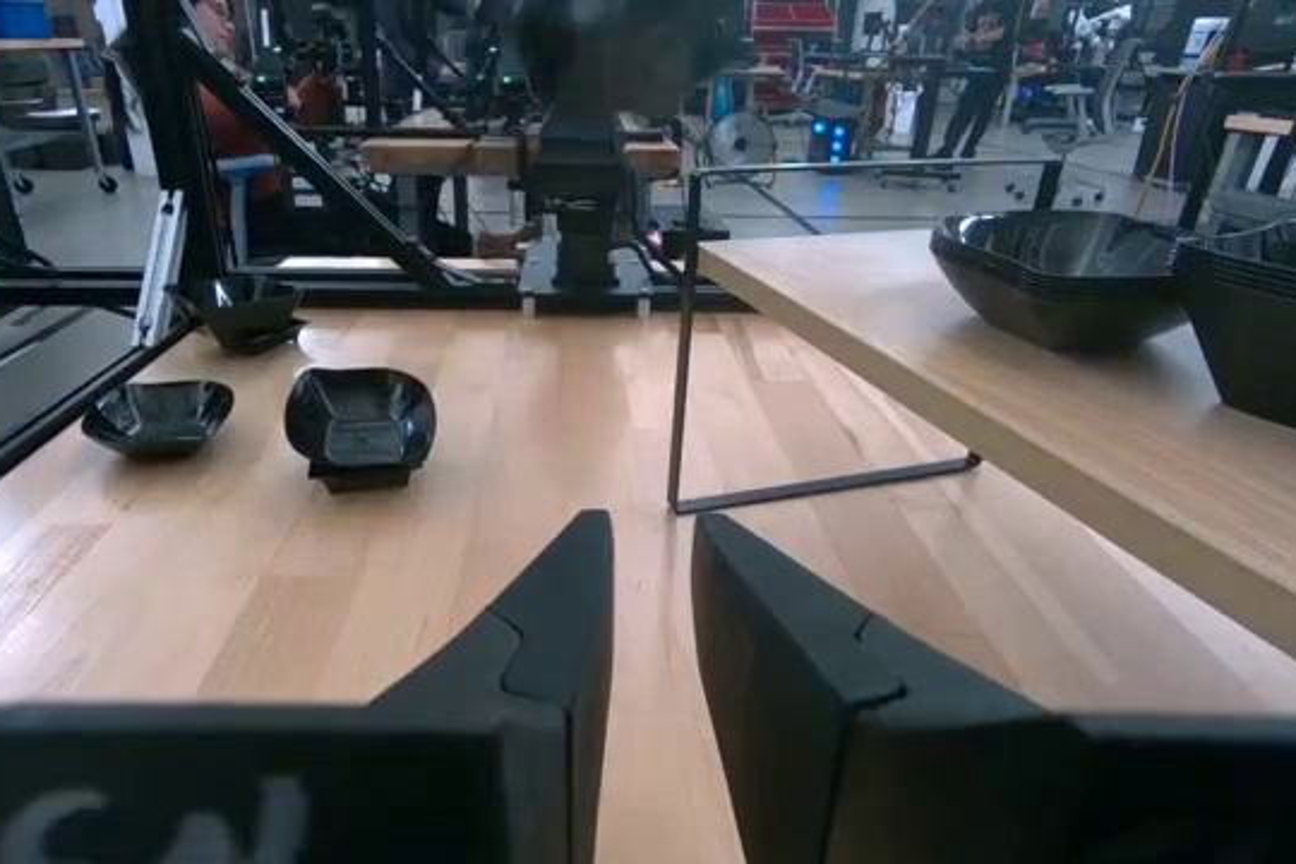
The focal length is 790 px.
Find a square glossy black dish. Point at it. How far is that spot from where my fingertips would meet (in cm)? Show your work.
Where the fingertips would meet: at (658, 561), depth: about 10.9 cm
Square glossy black dish: at (152, 421), depth: about 53.6 cm
Forward = object depth - fingertip depth = 53.6 - 10.9 = 42.7 cm
Right of the fingertips: about -30.6 cm
Down from the fingertips: about -2.3 cm
Straight-line distance = sqrt(forward^2 + right^2 + down^2) = sqrt(42.7^2 + (-30.6)^2 + (-2.3)^2) = 52.6 cm
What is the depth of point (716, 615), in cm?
9.4
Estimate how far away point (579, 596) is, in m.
0.078
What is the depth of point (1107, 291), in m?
0.240
